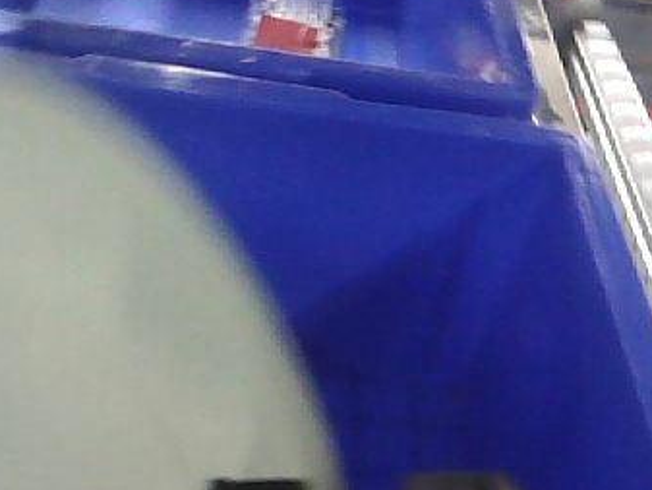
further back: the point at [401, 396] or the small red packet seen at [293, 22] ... the small red packet seen at [293, 22]
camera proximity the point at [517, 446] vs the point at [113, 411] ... the point at [113, 411]
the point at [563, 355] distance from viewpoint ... 16.0 inches
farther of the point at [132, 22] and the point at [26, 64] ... the point at [132, 22]
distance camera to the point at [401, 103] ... 17.7 inches
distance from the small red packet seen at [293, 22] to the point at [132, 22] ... 5.1 inches
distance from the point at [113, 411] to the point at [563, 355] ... 11.3 inches
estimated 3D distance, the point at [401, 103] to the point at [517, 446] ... 6.8 inches
